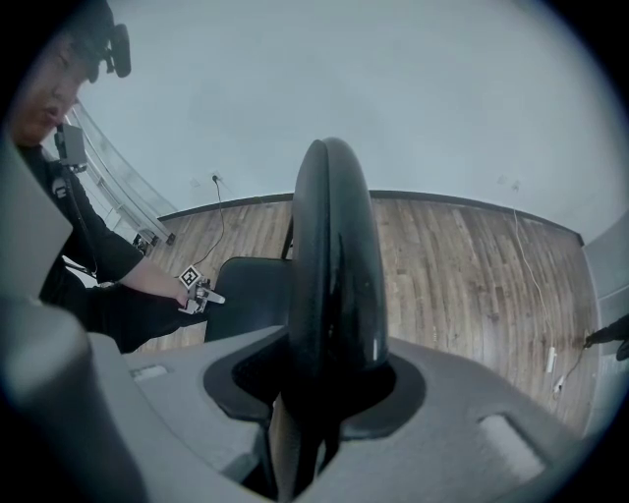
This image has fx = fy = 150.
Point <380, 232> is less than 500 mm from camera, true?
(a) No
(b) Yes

a

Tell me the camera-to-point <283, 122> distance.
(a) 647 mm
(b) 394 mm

a

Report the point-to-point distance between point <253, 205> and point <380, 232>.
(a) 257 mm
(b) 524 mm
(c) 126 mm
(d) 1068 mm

d

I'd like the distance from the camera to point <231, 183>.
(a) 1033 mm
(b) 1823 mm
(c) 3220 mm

a

